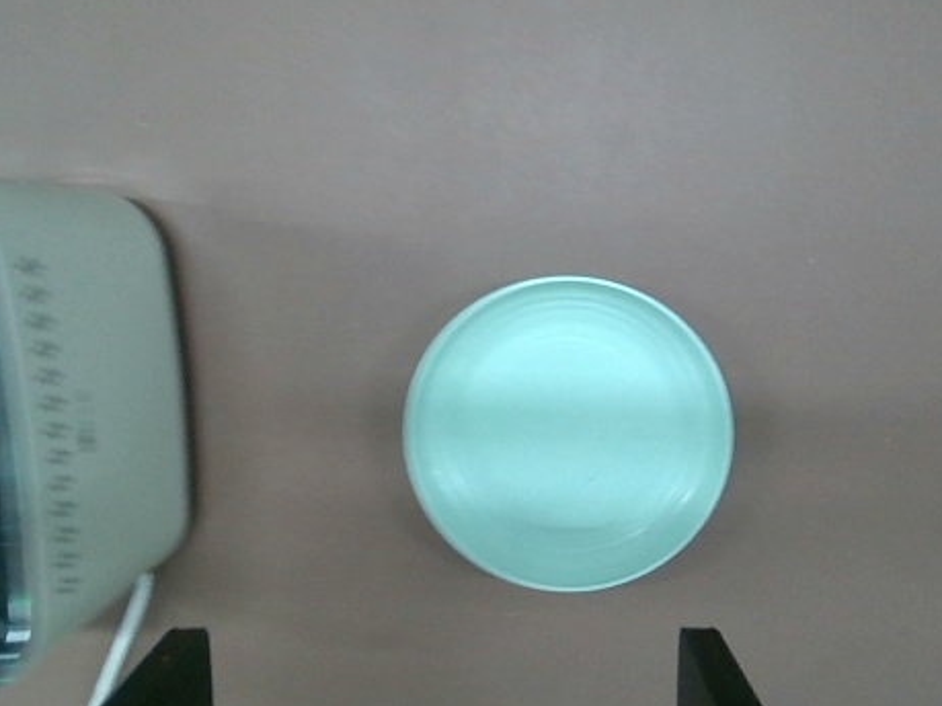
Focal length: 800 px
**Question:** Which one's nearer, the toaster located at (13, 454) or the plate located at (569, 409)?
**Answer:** The toaster.

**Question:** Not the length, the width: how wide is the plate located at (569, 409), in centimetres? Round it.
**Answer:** 20 cm.

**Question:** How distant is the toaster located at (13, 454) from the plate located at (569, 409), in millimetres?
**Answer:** 303 mm.

